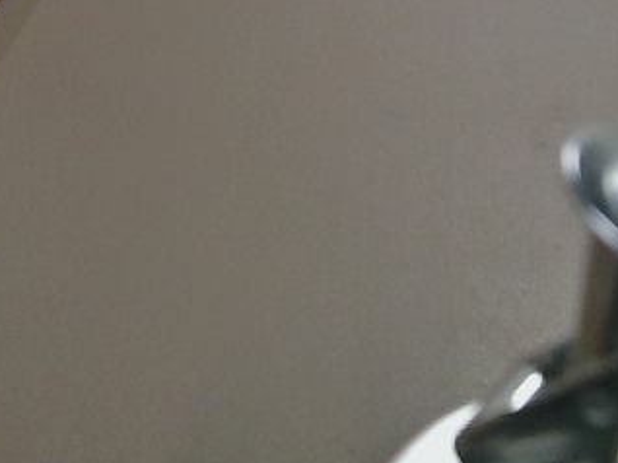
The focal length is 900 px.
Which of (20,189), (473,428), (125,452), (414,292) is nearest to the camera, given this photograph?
(473,428)

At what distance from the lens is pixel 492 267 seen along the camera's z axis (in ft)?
1.09

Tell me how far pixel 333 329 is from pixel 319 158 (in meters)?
0.09

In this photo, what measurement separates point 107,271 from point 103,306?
0.02 meters

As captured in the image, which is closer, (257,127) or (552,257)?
(552,257)

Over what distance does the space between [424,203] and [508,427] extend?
0.18 m

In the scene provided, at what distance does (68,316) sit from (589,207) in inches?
8.89

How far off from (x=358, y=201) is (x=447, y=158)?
0.04 metres

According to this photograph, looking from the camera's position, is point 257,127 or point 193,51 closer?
point 257,127

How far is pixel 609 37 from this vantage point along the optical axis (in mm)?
427

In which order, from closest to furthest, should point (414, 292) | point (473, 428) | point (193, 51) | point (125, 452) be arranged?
point (473, 428), point (125, 452), point (414, 292), point (193, 51)

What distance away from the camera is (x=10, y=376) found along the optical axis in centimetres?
31.4

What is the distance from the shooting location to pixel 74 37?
17.80 inches

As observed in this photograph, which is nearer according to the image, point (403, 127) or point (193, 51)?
point (403, 127)

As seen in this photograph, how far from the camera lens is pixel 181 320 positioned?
32.5 cm

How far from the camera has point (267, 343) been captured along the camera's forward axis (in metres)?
0.32

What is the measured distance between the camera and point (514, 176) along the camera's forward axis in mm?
364

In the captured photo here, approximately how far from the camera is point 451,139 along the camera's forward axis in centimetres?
38.3

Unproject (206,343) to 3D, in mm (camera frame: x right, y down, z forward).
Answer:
(-35, 38, 317)

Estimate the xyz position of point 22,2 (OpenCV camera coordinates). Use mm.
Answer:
(-146, -118, 477)

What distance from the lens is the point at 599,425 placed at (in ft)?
0.54

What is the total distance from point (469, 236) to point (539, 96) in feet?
0.31

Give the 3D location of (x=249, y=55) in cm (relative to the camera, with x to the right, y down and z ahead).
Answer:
(-2.8, -8.4, 43.4)
